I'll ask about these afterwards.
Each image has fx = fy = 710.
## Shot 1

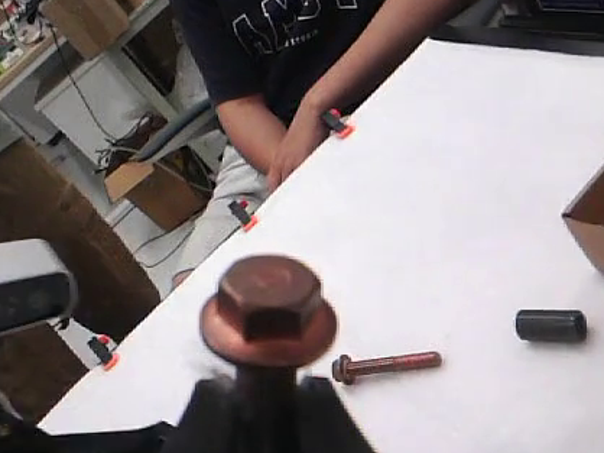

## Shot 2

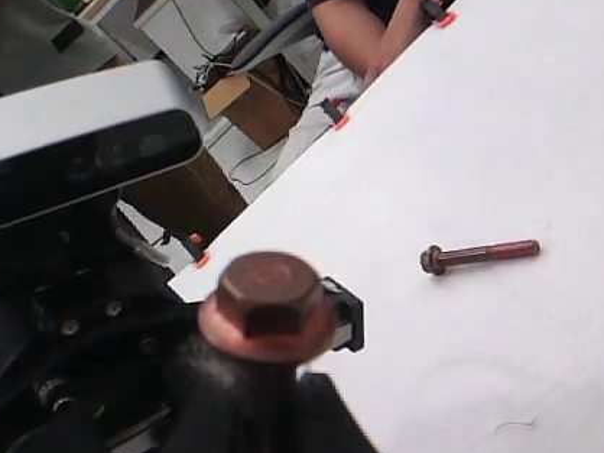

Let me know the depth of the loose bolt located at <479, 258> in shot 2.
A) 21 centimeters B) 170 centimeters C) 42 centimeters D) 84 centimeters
C

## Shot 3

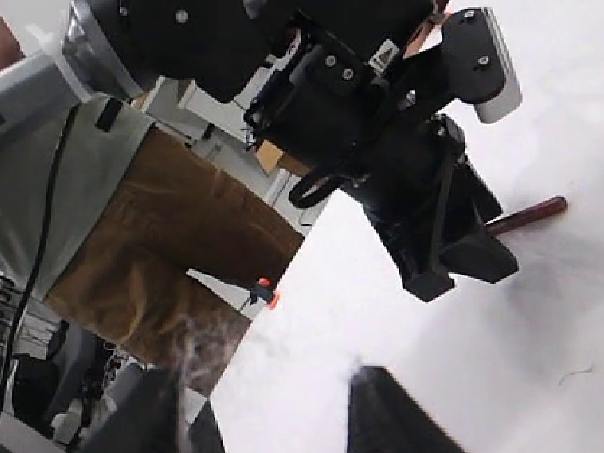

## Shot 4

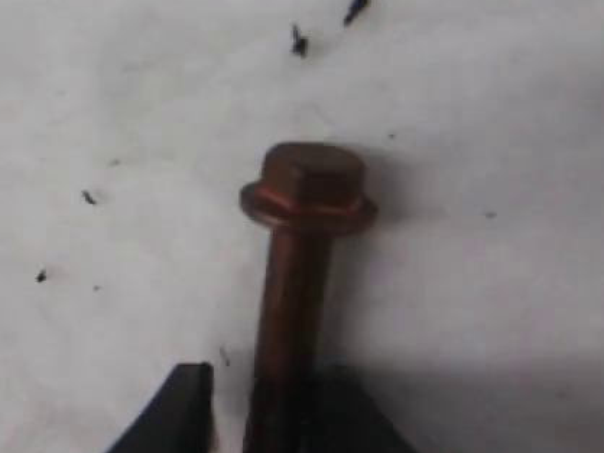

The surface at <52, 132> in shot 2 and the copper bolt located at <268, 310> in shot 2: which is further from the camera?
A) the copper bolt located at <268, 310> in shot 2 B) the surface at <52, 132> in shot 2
B

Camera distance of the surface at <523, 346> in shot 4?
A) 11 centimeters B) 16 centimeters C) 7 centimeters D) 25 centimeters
A

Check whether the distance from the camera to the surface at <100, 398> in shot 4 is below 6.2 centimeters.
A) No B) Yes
A

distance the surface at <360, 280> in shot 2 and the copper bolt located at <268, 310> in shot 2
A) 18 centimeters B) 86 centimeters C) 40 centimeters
C

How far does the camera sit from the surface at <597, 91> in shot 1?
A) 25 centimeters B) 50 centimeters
B

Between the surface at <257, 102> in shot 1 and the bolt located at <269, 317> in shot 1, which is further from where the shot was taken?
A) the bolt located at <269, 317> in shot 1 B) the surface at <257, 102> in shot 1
B

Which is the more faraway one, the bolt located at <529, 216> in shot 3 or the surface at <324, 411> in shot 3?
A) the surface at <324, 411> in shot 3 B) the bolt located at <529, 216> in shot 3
A

